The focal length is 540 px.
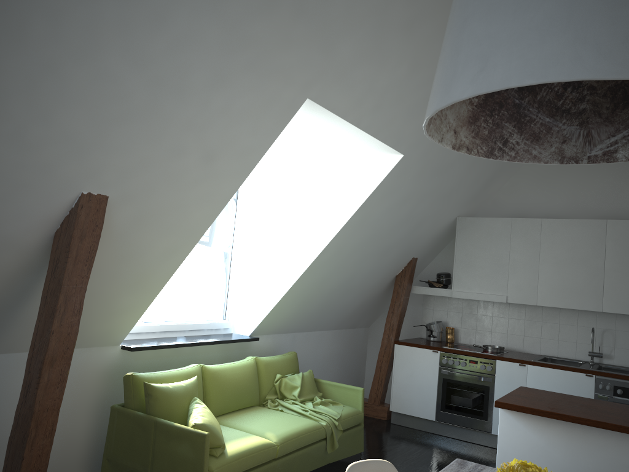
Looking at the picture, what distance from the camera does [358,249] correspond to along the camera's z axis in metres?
5.14

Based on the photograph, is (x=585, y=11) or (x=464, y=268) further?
(x=464, y=268)

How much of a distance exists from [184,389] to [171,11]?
2.38 meters

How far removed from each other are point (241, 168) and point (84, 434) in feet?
6.77

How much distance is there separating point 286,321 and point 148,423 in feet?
7.01

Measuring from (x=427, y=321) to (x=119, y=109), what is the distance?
506cm

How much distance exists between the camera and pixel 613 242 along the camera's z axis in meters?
5.30

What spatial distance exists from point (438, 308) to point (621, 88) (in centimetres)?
531

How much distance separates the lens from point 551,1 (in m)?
1.04

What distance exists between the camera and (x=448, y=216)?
597 cm

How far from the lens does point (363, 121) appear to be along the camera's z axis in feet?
12.1

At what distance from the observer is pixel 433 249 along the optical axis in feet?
21.3

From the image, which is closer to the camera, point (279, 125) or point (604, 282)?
point (279, 125)

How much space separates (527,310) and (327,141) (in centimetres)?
337

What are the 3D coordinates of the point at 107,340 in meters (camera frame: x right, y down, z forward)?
(-1.40, 0.71, 3.69)

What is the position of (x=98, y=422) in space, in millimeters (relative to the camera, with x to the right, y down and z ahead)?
(-1466, 1266, 3699)

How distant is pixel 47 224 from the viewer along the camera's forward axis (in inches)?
105

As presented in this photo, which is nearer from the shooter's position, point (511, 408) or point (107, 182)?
point (107, 182)

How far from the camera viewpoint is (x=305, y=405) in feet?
15.2

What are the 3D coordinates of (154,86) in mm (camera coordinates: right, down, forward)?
(-730, -683, 2487)

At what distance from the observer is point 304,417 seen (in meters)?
4.29

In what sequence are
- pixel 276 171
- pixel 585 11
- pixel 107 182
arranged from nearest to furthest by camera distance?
pixel 585 11 < pixel 107 182 < pixel 276 171

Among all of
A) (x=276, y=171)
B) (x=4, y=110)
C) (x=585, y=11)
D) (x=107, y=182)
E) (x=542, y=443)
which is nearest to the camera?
(x=585, y=11)
